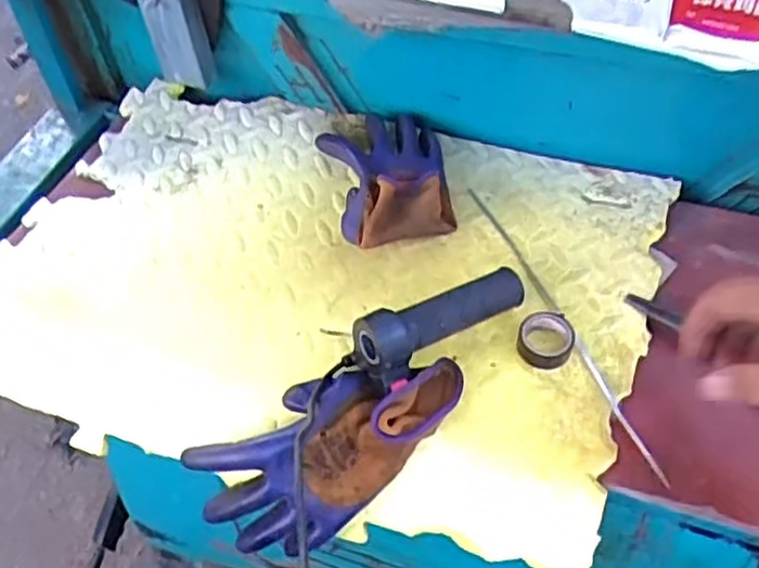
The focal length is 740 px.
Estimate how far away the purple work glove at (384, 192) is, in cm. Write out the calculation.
Opposite edges: (369, 115), (396, 241)
Real span ≈ 12.3 cm
Apparent span = √((396 − 369)² + (241 − 115)²) = 129 px
Distance from the camera = focal length × real span ÷ apparent span = 740 × 12.3 ÷ 129 = 70.6 cm
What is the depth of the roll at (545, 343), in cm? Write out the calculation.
Opposite edges: (516, 340), (575, 340)
Real span ≈ 4.7 cm
Apparent span = 575 − 516 = 59 px
Distance from the camera = focal length × real span ÷ apparent span = 740 × 4.7 ÷ 59 = 58.9 cm
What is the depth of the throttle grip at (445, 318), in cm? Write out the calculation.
Opposite edges: (358, 364), (518, 276)
Real span ≈ 14.8 cm
Apparent span = √((518 − 358)² + (364 − 276)²) = 183 px
Distance from the camera = focal length × real span ÷ apparent span = 740 × 14.8 ÷ 183 = 59.8 cm
